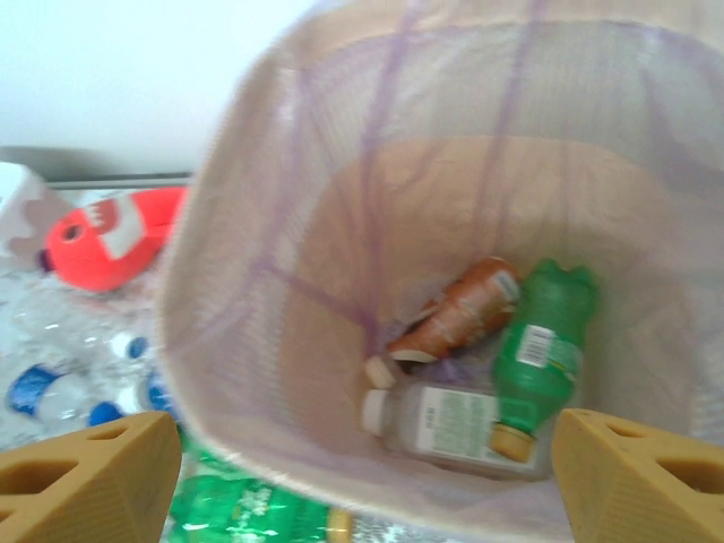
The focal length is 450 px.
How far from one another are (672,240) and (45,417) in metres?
0.575

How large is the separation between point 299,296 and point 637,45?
0.234 m

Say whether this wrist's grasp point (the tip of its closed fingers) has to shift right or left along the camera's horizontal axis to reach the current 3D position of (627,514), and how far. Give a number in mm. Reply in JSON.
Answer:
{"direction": "right", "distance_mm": 41}

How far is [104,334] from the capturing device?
0.540 meters

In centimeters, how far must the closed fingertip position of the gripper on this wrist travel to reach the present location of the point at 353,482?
5.4

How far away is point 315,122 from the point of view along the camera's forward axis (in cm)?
26.8

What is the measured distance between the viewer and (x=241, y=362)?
0.223 m

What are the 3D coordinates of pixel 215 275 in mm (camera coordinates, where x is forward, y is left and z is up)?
(207, 69, -2)

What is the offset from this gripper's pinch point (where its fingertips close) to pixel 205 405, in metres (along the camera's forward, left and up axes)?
(0.064, 0.057, -0.014)

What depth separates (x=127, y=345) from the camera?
0.481 metres

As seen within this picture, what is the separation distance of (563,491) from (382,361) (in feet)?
1.085

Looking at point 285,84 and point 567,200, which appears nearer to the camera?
point 285,84

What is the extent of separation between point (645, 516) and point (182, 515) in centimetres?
41.5

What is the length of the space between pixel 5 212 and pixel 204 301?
21.05 inches

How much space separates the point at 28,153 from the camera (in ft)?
2.385

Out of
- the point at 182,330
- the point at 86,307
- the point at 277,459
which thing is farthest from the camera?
the point at 86,307

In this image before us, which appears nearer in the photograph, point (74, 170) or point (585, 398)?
point (585, 398)

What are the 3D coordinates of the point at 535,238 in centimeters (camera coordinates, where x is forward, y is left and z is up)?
(38.6, -15.0, 2.8)

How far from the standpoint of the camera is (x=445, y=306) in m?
0.411

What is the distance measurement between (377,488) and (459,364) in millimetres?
307

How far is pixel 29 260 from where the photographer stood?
603mm

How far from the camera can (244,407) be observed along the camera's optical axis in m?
0.182

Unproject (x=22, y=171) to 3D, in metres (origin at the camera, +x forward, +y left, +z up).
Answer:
(0.584, 0.451, 0.131)

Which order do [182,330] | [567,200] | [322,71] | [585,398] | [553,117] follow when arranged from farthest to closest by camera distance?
[585,398]
[567,200]
[553,117]
[322,71]
[182,330]

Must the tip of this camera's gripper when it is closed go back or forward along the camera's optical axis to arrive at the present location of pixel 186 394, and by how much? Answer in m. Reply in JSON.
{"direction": "forward", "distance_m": 0.063}

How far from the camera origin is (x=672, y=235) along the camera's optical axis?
255mm

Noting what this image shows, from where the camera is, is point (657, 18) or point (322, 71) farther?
point (322, 71)
